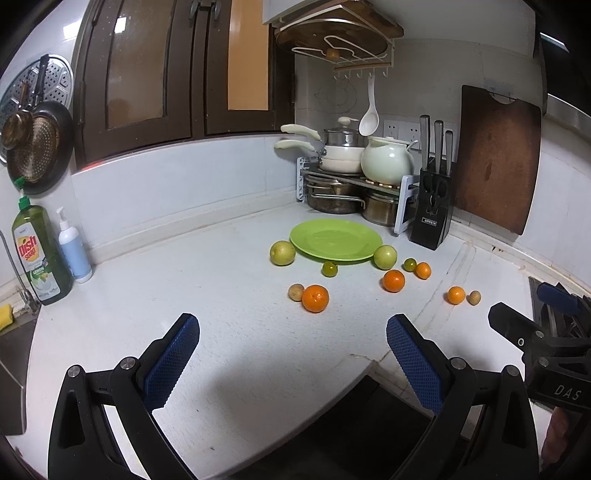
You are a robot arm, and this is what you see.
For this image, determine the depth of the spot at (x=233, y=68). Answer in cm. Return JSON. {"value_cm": 54.6}
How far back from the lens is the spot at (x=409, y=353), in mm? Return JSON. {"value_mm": 80}
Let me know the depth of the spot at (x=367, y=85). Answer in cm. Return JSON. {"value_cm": 57.1}
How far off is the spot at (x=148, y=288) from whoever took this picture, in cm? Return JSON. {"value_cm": 37.4}
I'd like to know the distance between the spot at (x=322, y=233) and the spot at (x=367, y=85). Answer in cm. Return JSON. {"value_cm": 52.5}
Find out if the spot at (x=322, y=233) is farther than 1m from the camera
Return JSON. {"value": false}
